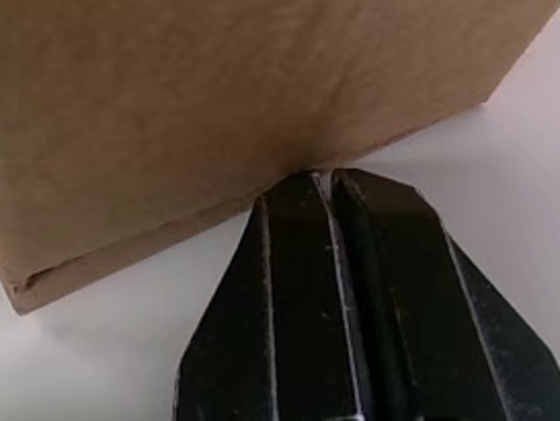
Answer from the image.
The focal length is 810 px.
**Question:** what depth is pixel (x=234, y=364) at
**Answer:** The estimated depth of pixel (x=234, y=364) from the camera is 6.3 centimetres.

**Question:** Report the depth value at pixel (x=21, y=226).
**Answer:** Looking through the camera, pixel (x=21, y=226) is about 7.4 centimetres away.

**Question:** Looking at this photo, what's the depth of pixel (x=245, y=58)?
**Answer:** Pixel (x=245, y=58) sits 6.4 centimetres from the camera.

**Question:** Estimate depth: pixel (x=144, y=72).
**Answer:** From the look of it, pixel (x=144, y=72) is 6.0 centimetres from the camera.

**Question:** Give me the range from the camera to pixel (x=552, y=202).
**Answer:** Pixel (x=552, y=202) sits 10.2 centimetres from the camera.

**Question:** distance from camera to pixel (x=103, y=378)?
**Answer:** The depth of pixel (x=103, y=378) is 9.2 centimetres.

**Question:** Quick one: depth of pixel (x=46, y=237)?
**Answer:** Pixel (x=46, y=237) appears at a camera distance of 8.0 centimetres.

